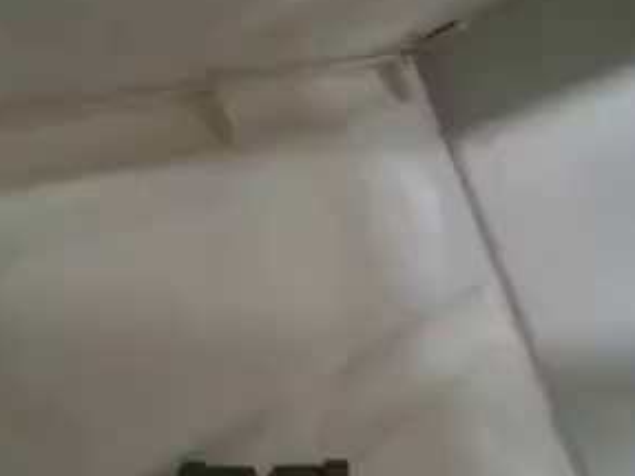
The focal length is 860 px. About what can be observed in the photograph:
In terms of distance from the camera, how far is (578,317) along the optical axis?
0.845 ft

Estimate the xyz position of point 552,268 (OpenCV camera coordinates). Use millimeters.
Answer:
(71, 9, 259)

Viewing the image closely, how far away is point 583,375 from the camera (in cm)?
26.2

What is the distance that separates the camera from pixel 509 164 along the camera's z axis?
0.846ft

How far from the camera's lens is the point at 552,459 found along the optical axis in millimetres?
266

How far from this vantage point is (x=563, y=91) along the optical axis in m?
0.242

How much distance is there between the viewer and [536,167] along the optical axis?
0.253 meters

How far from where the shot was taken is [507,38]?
24.9cm

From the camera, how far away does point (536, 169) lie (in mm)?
253

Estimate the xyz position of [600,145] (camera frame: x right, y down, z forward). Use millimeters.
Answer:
(79, -26, 240)

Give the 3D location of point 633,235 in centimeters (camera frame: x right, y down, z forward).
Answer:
(8.9, -0.1, 24.0)

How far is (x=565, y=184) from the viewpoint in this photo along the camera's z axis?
24.9 centimetres
